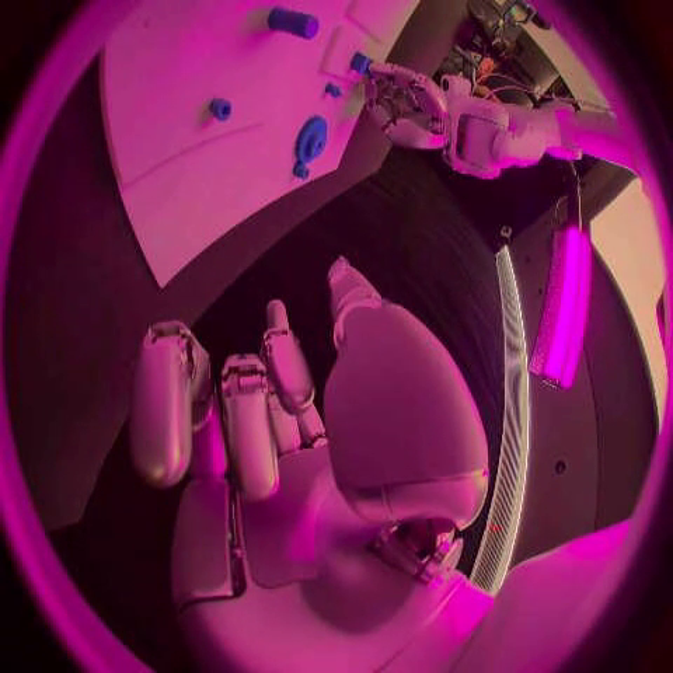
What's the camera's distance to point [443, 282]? 126 cm.
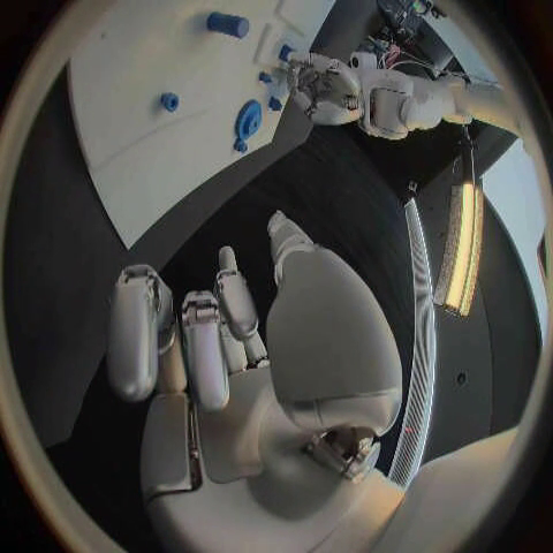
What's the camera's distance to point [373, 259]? 122 cm.
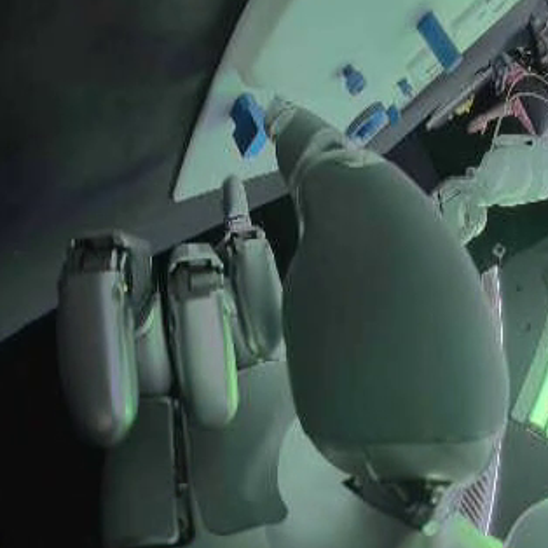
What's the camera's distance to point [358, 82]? 12 cm.
